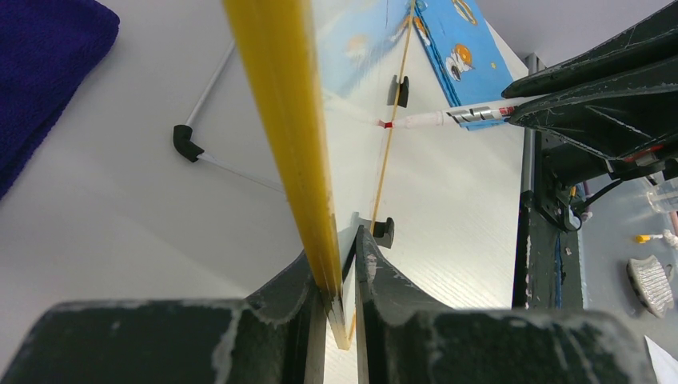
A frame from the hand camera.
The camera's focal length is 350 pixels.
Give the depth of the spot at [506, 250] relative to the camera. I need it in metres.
0.393
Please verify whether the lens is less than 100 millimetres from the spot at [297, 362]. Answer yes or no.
yes
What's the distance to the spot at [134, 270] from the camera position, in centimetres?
18.7
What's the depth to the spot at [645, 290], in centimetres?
54.3
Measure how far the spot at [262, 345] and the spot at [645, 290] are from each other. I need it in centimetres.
71.3
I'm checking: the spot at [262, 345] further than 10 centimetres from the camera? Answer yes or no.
no
